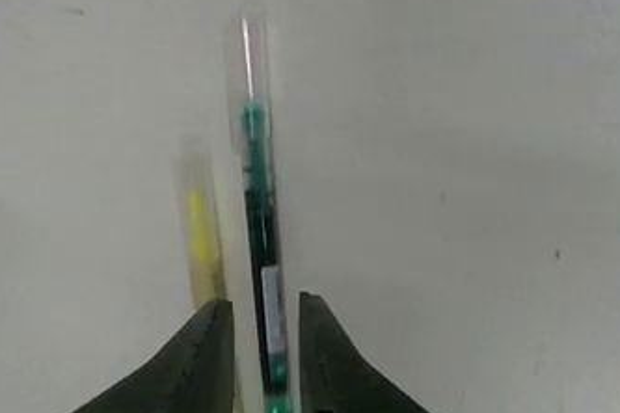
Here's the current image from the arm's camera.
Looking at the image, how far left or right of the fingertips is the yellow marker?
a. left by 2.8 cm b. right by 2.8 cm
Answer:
a
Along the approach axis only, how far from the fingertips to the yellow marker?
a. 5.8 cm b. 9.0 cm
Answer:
b
